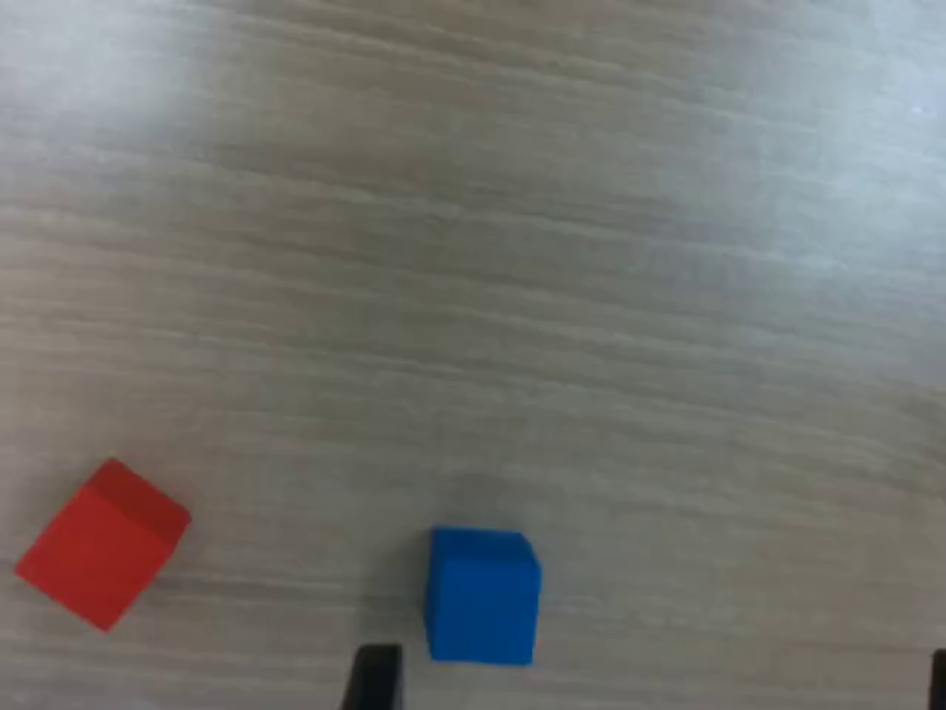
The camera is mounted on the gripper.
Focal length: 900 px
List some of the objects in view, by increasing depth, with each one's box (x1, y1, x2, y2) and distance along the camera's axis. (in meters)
- red cube: [16, 460, 191, 630]; 0.205 m
- blue cube: [426, 527, 542, 666]; 0.220 m

